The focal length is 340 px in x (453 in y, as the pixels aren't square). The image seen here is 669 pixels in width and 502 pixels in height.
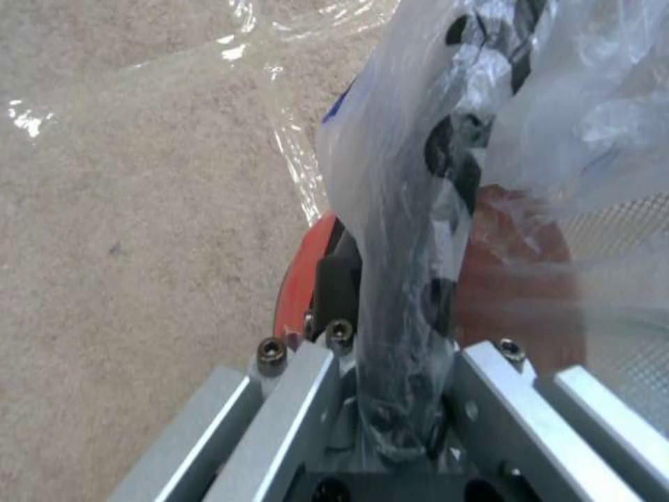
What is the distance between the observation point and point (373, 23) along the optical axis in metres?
0.547

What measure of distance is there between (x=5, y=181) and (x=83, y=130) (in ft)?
0.260

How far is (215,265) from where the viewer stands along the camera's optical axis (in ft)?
1.289

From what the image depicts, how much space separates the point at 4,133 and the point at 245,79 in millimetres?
258

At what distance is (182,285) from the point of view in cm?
37.7

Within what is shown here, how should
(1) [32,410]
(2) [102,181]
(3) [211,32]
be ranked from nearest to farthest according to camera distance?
(1) [32,410] → (2) [102,181] → (3) [211,32]

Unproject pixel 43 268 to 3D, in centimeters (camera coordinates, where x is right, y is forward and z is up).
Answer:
(-29.4, 33.7, -1.6)

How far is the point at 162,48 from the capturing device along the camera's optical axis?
16.36 inches

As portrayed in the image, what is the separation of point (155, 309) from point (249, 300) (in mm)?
101

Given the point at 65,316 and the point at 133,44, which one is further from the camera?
the point at 133,44

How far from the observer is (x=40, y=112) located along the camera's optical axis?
0.359 m

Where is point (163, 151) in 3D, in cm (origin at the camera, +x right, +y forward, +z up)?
(-20.1, 39.5, 8.5)

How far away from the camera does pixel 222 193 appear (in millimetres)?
410

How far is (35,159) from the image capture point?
0.351m

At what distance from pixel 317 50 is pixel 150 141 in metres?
0.251

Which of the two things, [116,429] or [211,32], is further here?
[211,32]

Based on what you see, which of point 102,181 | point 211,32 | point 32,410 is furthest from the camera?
point 211,32

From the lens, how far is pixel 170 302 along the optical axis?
37.0cm

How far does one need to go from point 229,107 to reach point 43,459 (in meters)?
0.337

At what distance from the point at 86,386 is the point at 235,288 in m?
0.162

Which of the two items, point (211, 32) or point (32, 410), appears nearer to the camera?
point (32, 410)

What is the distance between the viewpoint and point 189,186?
1.305 feet

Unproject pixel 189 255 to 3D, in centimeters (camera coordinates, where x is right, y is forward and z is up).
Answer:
(-16.6, 38.5, -0.6)
